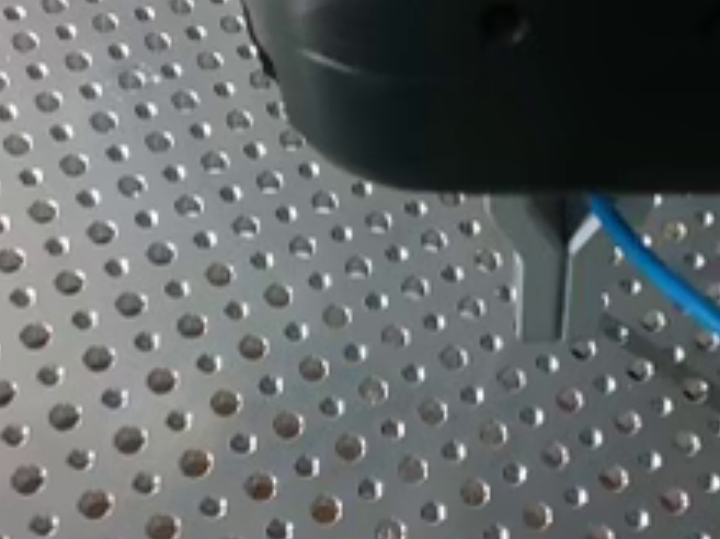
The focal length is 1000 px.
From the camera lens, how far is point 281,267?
0.335 metres

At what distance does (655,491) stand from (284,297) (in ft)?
0.443

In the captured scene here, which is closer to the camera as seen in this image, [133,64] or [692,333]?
[692,333]

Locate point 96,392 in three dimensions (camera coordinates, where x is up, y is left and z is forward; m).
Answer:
(-0.037, 0.077, 0.311)

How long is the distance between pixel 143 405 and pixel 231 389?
0.026 metres

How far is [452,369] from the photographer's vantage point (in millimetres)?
322

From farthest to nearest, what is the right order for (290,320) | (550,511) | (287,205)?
(287,205) > (290,320) > (550,511)

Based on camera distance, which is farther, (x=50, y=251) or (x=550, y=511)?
(x=50, y=251)

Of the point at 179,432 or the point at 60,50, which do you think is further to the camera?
the point at 60,50

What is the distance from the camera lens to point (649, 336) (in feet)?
1.089

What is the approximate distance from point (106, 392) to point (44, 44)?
137 millimetres

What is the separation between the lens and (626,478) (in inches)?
12.11

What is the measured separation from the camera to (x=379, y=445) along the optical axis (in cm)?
30.8

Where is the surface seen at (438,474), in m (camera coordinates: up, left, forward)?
(-0.063, -0.024, 0.304)

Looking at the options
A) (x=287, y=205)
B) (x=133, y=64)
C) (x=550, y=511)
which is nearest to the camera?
(x=550, y=511)

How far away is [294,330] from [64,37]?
0.476ft

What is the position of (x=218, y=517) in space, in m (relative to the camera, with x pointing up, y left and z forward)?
(-0.071, 0.040, 0.295)

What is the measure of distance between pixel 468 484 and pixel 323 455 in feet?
0.148

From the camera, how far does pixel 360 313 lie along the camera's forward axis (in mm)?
329

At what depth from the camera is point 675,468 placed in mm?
310

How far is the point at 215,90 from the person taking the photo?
37.2 cm

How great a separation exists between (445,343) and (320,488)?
62 millimetres

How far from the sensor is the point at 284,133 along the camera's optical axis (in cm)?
36.4
